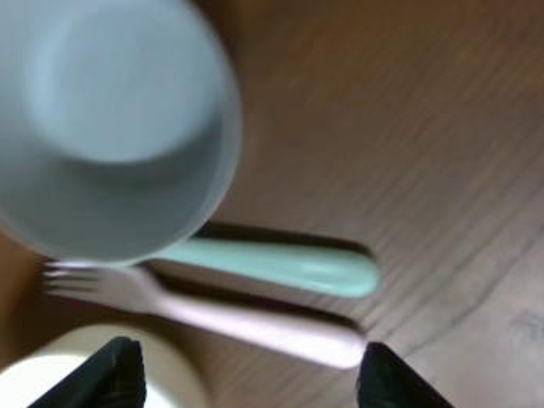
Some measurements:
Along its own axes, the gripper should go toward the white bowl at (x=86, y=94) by 7 cm to the left and 1 cm up.
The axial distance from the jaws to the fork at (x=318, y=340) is 13 cm.
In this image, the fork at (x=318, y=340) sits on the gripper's right.
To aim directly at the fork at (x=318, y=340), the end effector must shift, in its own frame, down.
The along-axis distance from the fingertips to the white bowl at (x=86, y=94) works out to 16 cm.
